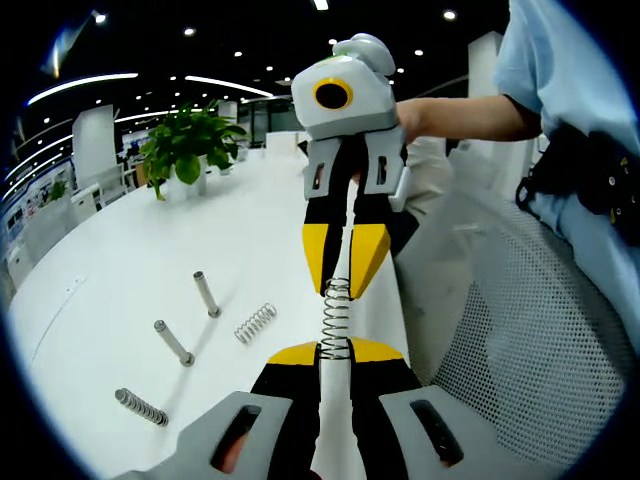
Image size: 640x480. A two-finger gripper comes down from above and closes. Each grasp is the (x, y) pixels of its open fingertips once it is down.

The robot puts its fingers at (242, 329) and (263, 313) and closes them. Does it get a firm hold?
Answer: No

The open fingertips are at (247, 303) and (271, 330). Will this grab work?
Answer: Yes

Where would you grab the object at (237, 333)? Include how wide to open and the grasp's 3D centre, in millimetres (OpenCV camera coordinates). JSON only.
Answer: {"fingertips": [[246, 313], [261, 327]], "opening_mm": 28, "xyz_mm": [-82, 84, 210]}

